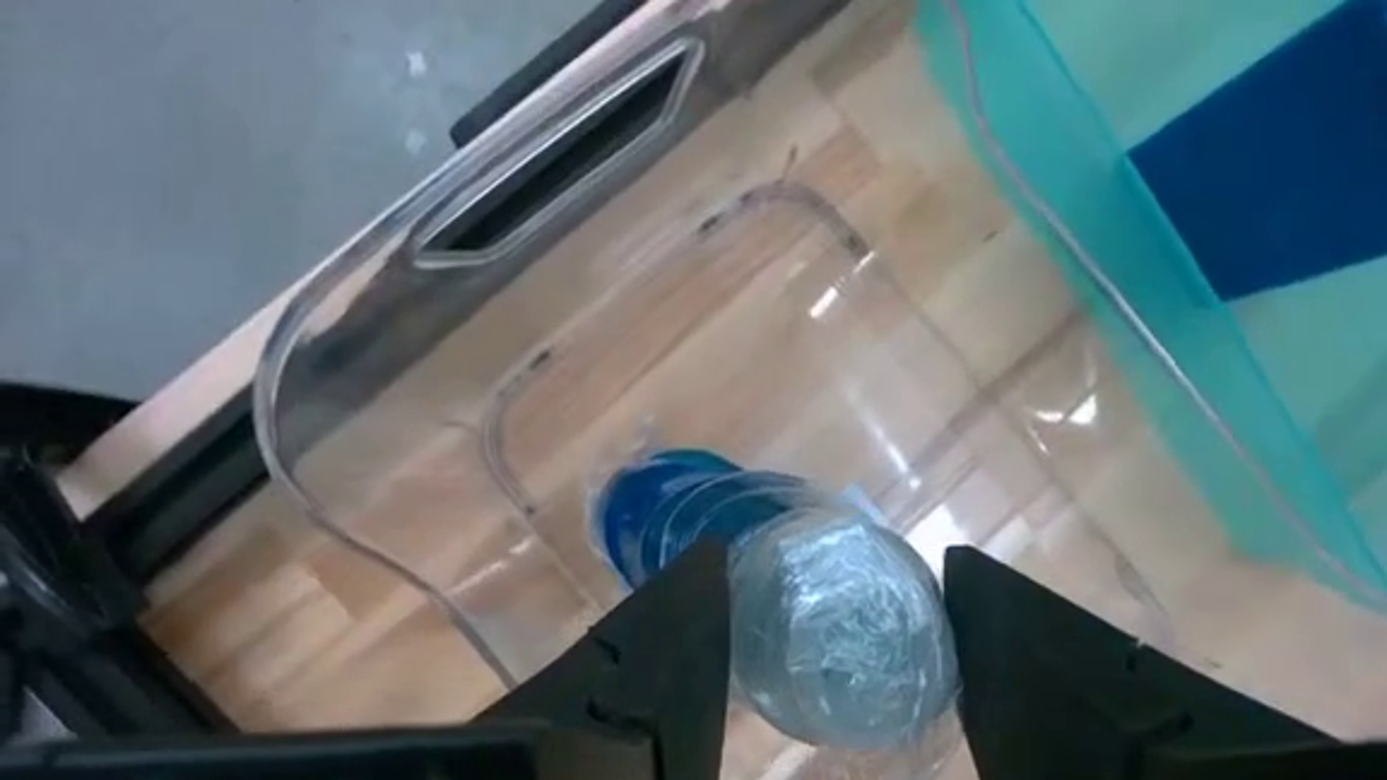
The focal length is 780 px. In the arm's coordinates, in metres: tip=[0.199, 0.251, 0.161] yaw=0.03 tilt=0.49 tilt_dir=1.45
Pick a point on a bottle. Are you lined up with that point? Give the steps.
Bottle: at (829, 631)
Going straight down, the gripper lands at: (849, 576)
Gap right in the picture ≈ -0.005 m
Gap up in the picture ≈ -0.006 m
Picture right, in the arm's axes = (cos(yaw), sin(yaw)) = (cos(0.03), sin(0.03)) = (1.000, 0.030)
Picture up, in the arm's axes = (-sin(yaw), cos(yaw)) = (-0.030, 1.000)
Move = gap right × picture right + gap up × picture up = -0.005 × (1.000, 0.030) + (-0.006) × (-0.030, 1.000) = (-0.005, -0.006) m
Goal = tip + move = (0.199, 0.251) + (-0.005, -0.006) = (0.194, 0.245) m
Distance to move = √((-0.005)² + (-0.006)²) = 0.008 m
Lined up (within 0.02 m)? 0.008 < 0.02, so yes
